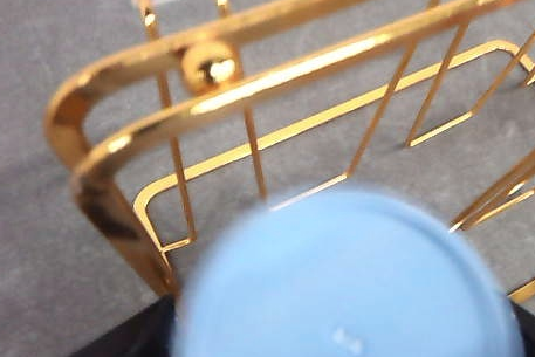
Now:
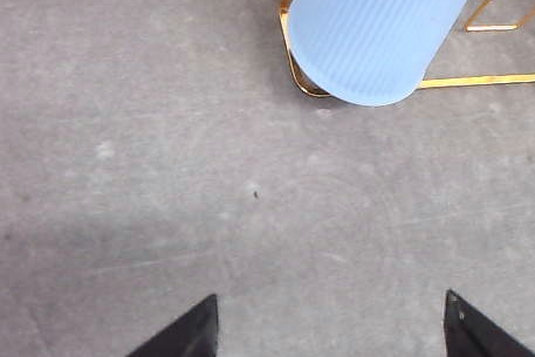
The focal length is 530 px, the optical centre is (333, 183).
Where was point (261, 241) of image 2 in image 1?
out of view
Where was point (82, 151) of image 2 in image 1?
out of view
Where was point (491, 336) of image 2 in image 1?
on the gripper
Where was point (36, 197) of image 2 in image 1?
out of view
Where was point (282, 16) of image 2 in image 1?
hidden
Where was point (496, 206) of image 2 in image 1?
out of view
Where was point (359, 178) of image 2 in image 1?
out of view
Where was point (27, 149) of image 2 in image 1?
out of view
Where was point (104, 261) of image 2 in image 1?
out of view
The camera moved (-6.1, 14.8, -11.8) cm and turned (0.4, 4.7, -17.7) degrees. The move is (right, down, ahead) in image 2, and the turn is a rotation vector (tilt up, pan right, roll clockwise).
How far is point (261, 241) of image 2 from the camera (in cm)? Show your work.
In image 1: out of view, so can't triangulate
Estimated depth ~ 28.7 cm
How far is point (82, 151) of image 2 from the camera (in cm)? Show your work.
In image 1: out of view, so can't triangulate
Estimated depth ~ 27.4 cm
